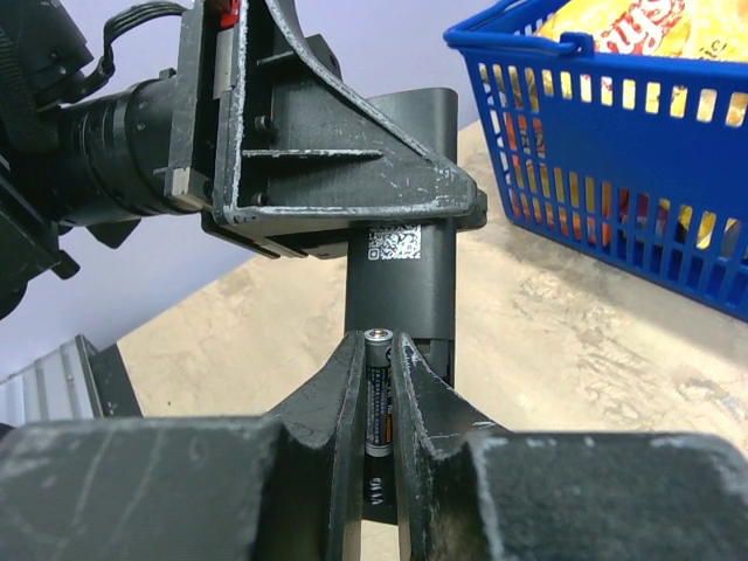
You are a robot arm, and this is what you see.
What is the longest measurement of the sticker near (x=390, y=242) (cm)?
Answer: Roughly 1.8 cm
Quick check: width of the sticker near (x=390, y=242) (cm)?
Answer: Roughly 1.1 cm
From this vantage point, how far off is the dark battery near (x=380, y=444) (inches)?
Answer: Roughly 5.2 in
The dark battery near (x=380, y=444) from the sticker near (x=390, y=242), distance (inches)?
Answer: Roughly 2.6 in
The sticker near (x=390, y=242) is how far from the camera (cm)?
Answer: Roughly 15.8 cm
